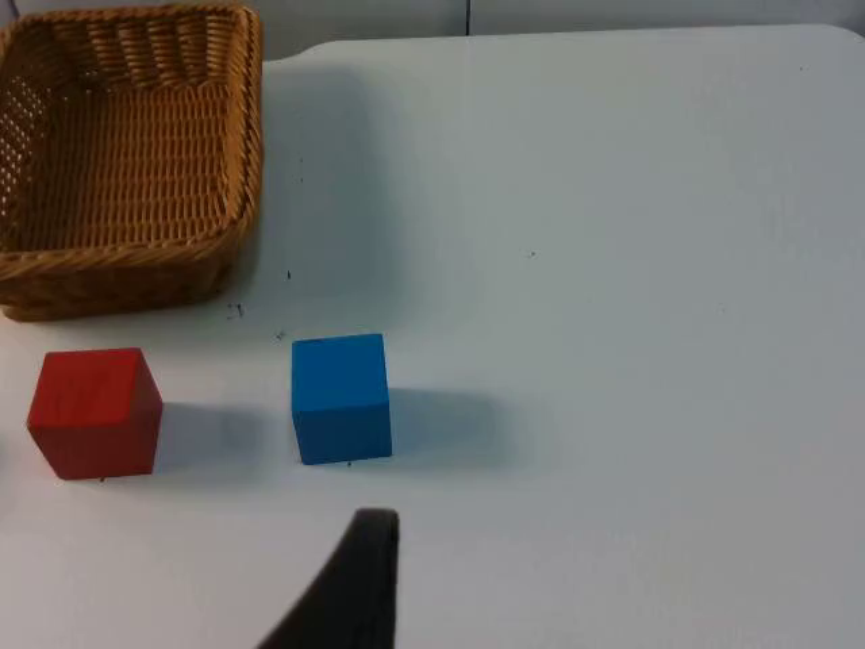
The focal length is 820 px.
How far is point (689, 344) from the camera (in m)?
0.51
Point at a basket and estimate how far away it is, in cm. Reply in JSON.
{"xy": [130, 107], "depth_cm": 66.7}
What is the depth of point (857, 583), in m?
0.41
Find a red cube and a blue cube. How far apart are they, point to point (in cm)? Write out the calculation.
Red cube: at (95, 418), depth ≈ 41.1 cm
Blue cube: at (341, 402), depth ≈ 41.7 cm
Difference across the image ≈ 12.1 cm
Depth difference = 41.7 − 41.1 = 0.6 cm
Distance = √(difference across the image² + depth difference²) = √(12.1² + 0.6²) = 12.1 cm
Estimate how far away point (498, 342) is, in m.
0.51
